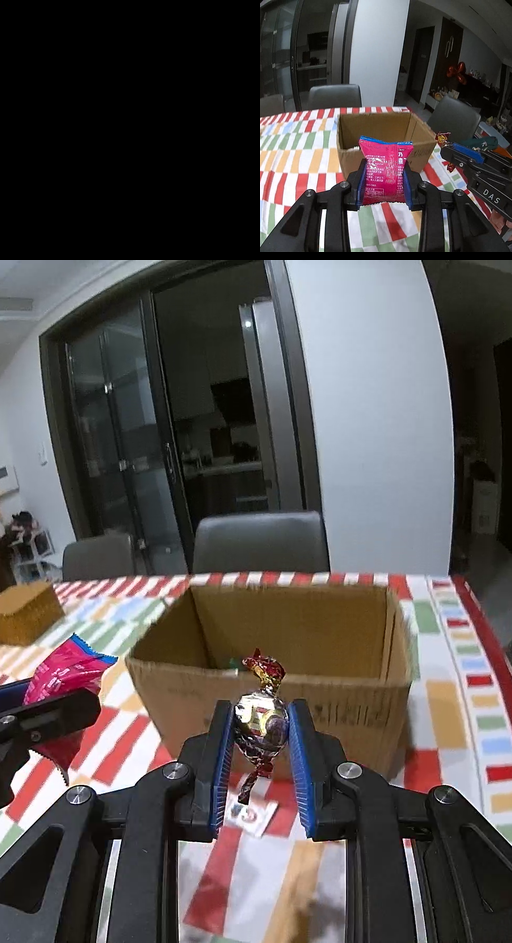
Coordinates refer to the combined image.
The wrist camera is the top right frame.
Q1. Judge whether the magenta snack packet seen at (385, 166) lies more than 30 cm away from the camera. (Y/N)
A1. N.

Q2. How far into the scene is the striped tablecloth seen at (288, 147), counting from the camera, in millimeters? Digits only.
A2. 358

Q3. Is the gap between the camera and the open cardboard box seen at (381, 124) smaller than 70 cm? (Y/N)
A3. Y.

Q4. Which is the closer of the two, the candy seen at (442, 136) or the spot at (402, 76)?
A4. candy seen at (442, 136)

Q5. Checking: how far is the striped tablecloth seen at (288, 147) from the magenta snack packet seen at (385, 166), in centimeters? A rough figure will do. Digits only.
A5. 47

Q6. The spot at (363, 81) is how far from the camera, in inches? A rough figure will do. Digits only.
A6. 53

